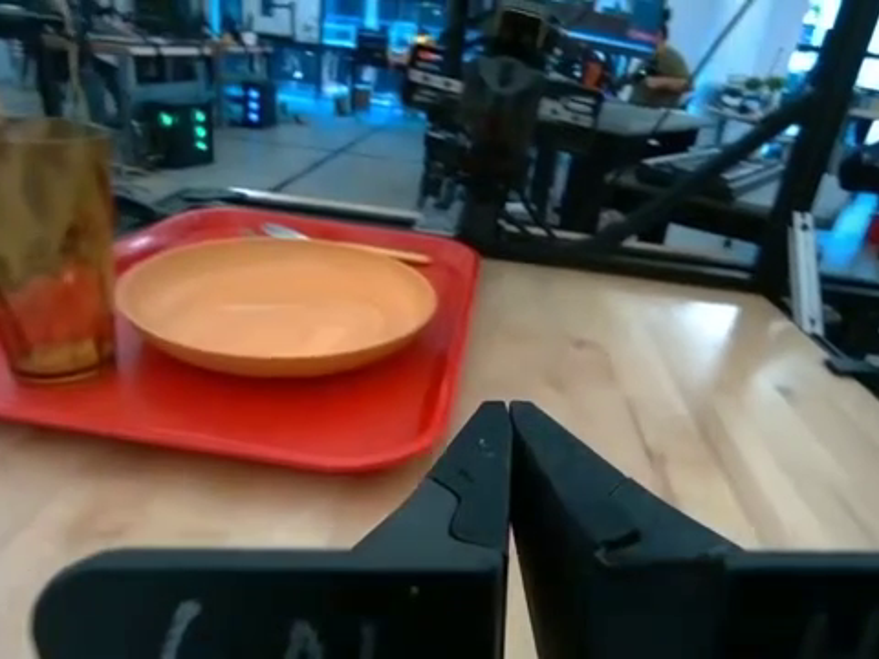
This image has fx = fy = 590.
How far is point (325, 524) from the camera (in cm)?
30.2
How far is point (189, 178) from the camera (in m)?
3.96
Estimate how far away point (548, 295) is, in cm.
63.7
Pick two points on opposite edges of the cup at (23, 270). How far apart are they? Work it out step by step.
Real span: about 16.3 cm
Edges: (15, 118), (30, 380)
Span in the image = sqrt((30 - 15)^2 + (380 - 118)^2) = 262 px
